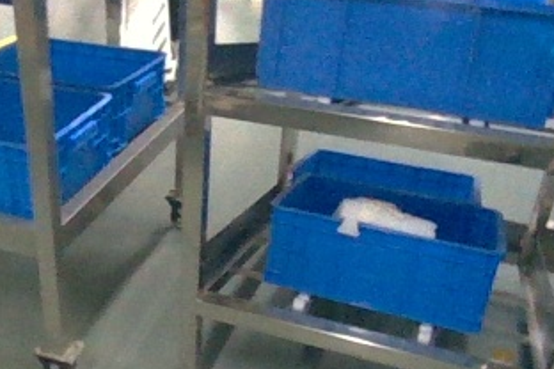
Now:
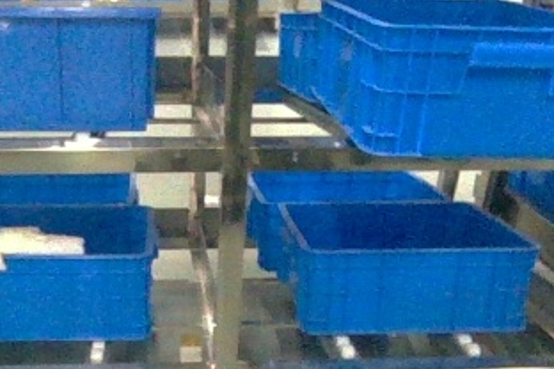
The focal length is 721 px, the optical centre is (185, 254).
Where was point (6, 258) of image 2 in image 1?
[360, 226]
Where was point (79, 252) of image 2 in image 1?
[430, 236]
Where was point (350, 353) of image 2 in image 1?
out of view
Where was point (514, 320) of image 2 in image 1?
out of view
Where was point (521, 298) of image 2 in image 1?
out of view
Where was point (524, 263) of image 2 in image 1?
out of view
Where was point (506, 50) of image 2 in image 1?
out of view
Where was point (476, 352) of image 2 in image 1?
out of view
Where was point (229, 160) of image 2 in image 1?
out of view
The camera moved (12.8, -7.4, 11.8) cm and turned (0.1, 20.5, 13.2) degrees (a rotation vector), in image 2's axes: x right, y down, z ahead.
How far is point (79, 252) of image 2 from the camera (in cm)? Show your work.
In image 1: (430, 236)
Lens distortion: small
With the camera's turn undone = (430, 236) rotated by (-0.1, -20.5, -13.2) degrees = (156, 214)
Disparity in x = 156 - 79 = 77 px
Pixels from centre = 156 - 185 = -29 px
Depth = (focal length * move right - pixels from centre * move ahead) / disparity = (721 * 12.8 - (-29) * 11.8) / 77 = (9228.8 - (-342.2)) / 77 = 9571 / 77 = 124.3 cm
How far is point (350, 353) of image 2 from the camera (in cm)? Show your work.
In image 1: out of view, so can't triangulate
Estimated depth ~ 127.0 cm
